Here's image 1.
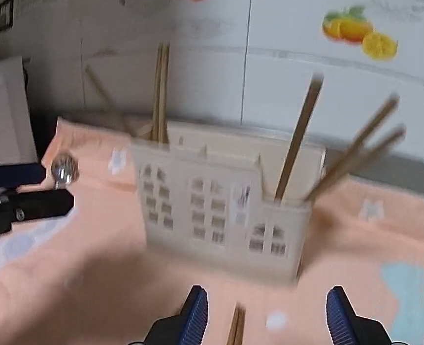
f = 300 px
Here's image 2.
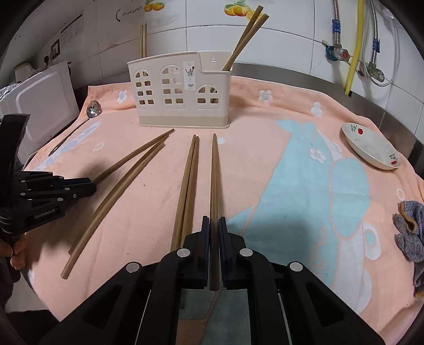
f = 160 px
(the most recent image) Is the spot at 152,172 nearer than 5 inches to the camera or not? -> no
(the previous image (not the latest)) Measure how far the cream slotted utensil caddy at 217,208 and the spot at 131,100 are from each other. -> The straight-line distance between the cream slotted utensil caddy at 217,208 and the spot at 131,100 is 12.4 inches.
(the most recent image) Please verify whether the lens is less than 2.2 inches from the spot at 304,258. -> no
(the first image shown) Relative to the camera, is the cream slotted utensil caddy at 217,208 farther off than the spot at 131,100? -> no
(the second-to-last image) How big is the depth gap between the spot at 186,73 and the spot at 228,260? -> Along the optical axis, the spot at 186,73 is offset behind the spot at 228,260 by 5.4 inches.
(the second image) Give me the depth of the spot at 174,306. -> From the lens, the spot at 174,306 is about 1.8 inches away.
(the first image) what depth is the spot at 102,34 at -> The picture puts the spot at 102,34 at a depth of 19.0 inches.
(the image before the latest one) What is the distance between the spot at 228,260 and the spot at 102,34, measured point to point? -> The Euclidean distance from the spot at 228,260 to the spot at 102,34 measures 17.4 inches.
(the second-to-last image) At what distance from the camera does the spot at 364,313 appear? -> The distance from the camera to the spot at 364,313 comes out to 10.4 inches.
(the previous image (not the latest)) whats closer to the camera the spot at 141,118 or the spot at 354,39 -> Of the spot at 141,118 and the spot at 354,39, the one in front from the camera's view is the spot at 354,39.
